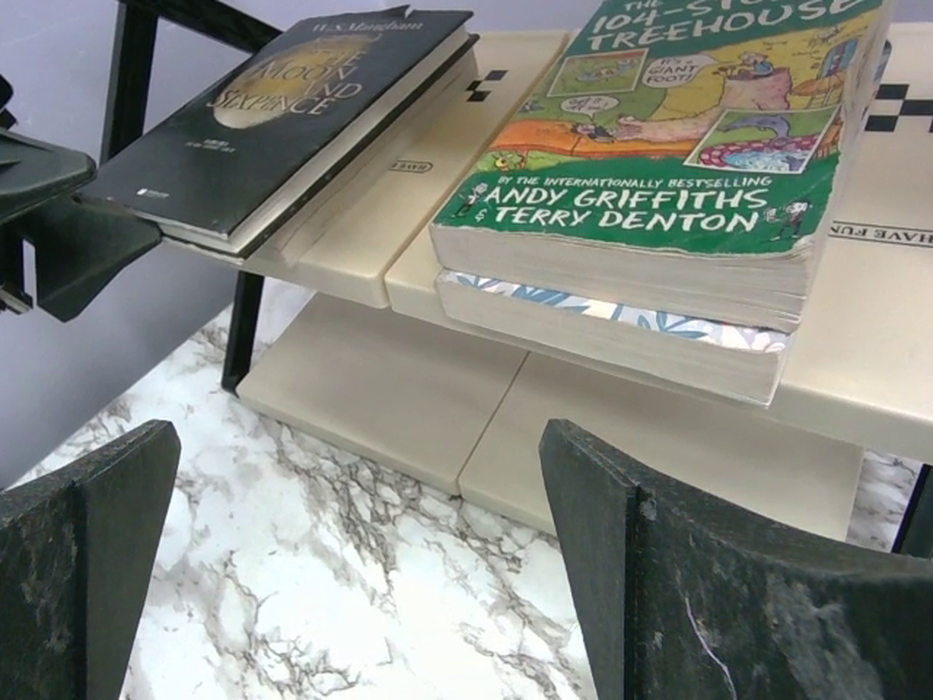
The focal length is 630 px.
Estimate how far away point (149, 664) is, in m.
0.46
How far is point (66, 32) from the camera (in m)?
0.53
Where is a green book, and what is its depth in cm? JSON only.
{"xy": [647, 193], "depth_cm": 21.9}
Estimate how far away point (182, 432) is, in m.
0.60
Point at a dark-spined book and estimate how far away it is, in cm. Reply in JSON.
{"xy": [217, 175], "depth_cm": 32.1}
